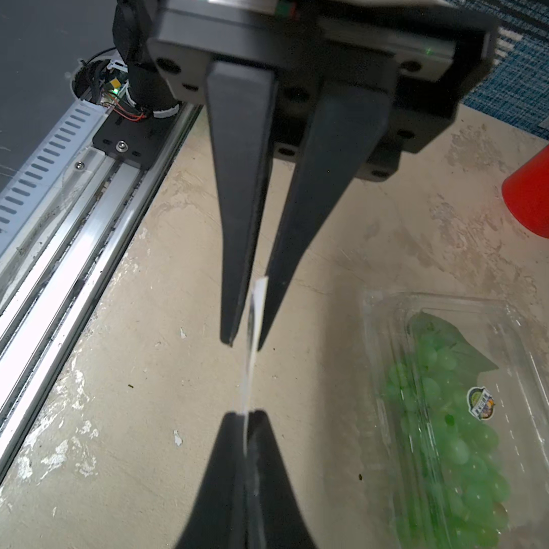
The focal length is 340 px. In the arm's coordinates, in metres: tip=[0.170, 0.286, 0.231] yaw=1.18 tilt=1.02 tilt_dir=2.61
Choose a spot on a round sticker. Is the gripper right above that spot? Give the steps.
Round sticker: at (480, 404)
Where the gripper would land: (182, 454)
Error right in the picture ~ 0.211 m
Error up in the picture ~ 0.032 m
Picture right, in the arm's axes = (cos(yaw), sin(yaw)) = (cos(1.18), sin(1.18)) = (0.381, 0.925)
Picture up, in the arm's axes = (-sin(yaw), cos(yaw)) = (-0.925, 0.381)
Move = error right * picture right + error up * picture up = 0.211 * (0.381, 0.925) + 0.032 * (-0.925, 0.381) = (0.051, 0.207) m
New position = tip + move = (0.170, 0.286) + (0.051, 0.207) = (0.221, 0.493) m
Distance to move = sqrt(0.051**2 + 0.207**2) = 0.213 m
Lined up (within 0.02 m)? 0.213 >= 0.02, so no
